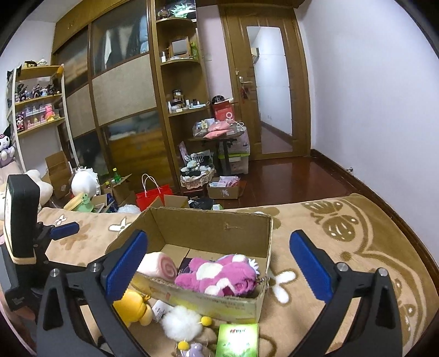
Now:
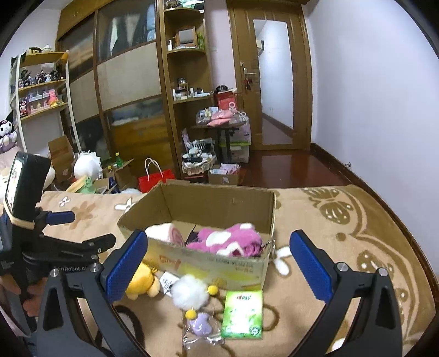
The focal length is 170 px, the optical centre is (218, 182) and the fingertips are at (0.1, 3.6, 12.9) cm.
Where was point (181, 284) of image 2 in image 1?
[172, 318]
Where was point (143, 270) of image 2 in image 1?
[135, 297]
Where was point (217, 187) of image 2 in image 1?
[209, 212]
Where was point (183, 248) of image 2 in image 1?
[169, 285]
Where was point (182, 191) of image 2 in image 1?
[174, 216]
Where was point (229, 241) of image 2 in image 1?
[220, 276]
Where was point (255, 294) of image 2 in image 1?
[250, 327]
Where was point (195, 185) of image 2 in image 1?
[186, 209]
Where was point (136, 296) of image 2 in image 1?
[129, 324]
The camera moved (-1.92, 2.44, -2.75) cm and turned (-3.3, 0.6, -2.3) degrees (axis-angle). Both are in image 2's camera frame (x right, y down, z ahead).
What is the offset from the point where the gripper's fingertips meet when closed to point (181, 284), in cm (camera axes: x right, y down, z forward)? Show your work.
Match in image 1: (172, 318)
Lens distortion: too large to triangulate
Depth by eye ≈ 21.1 cm
Right of the camera ≈ -5.4 cm
Down from the camera ≈ 14.9 cm
Offset = (right, down, depth) − fingertips = (-5.4, 14.9, 21.1) − (0.1, 3.6, 12.9) = (-5.5, 11.3, 8.2) cm
If I closed now, would that point be between the fingertips? no
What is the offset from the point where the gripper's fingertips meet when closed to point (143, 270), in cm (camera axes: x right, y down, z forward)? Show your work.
Match in image 1: (135, 297)
Lens distortion: too large to triangulate
Depth by eye ≈ 22.9 cm
Right of the camera ≈ -12.1 cm
Down from the camera ≈ 14.3 cm
Offset = (right, down, depth) − fingertips = (-12.1, 14.3, 22.9) − (0.1, 3.6, 12.9) = (-12.2, 10.7, 10.0) cm
If I closed now, would that point be between the fingertips? no
